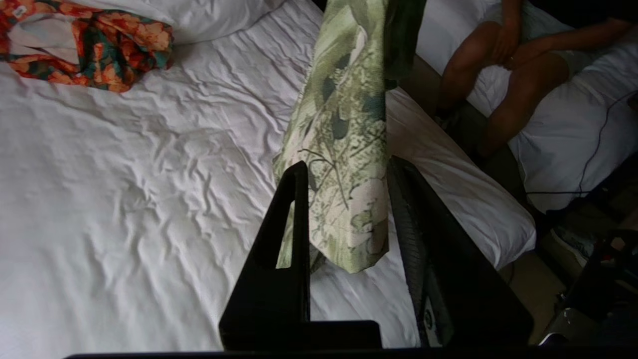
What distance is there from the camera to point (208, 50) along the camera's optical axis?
1.01 meters

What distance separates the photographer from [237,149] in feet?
2.69

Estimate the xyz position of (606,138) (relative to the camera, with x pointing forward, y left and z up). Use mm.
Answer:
(1099, -996, 157)

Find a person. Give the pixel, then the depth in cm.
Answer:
[532,79], 118.2 cm

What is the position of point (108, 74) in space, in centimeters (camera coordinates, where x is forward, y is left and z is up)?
(83.0, 55.0, 28.7)

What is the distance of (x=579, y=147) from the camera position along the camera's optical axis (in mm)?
1149

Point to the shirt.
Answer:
[344,125]

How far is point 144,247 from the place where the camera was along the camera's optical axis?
649mm

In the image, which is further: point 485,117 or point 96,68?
point 485,117

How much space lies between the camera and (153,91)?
88.1 centimetres

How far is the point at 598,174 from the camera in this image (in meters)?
1.16

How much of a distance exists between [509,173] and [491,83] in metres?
0.41

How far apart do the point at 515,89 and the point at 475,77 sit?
17.2 centimetres

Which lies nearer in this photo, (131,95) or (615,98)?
(131,95)

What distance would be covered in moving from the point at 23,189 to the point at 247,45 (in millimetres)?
715

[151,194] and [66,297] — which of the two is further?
[151,194]

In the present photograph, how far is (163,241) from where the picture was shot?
66.3 cm

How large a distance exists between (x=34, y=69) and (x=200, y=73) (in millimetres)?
403

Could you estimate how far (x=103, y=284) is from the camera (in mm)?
596
